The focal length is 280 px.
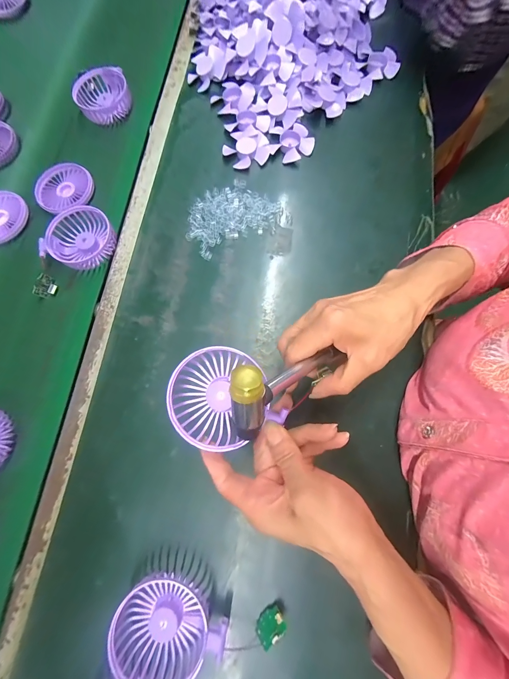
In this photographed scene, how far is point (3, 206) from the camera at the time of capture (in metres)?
0.427

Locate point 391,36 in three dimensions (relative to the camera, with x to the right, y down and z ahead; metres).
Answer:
(0.248, -0.545, 0.500)

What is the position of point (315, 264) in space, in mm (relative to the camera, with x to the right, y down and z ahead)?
(84, -103, 380)

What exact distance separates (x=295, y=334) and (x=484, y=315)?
7.10 inches

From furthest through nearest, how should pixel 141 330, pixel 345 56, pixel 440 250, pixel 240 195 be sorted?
pixel 345 56, pixel 240 195, pixel 141 330, pixel 440 250

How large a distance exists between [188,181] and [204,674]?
58.4 centimetres

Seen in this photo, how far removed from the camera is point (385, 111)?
1.446 ft

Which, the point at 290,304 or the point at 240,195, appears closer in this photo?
the point at 290,304

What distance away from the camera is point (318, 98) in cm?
43.1

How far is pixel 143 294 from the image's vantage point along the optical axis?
14.75 inches

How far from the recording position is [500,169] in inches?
47.83

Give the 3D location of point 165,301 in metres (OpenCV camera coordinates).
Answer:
(-0.119, -0.051, 0.373)

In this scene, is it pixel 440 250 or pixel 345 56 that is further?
pixel 345 56

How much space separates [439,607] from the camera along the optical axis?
22.1cm

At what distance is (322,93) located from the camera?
43.4 centimetres

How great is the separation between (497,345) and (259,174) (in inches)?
14.56

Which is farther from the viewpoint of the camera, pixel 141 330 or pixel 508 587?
pixel 141 330

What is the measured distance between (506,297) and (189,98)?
0.538 m

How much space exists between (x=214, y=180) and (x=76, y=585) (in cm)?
53.2

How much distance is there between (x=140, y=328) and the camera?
36.4 cm

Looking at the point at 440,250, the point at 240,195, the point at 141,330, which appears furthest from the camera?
the point at 240,195

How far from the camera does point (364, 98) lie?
44.4 cm

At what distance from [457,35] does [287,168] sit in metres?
0.287
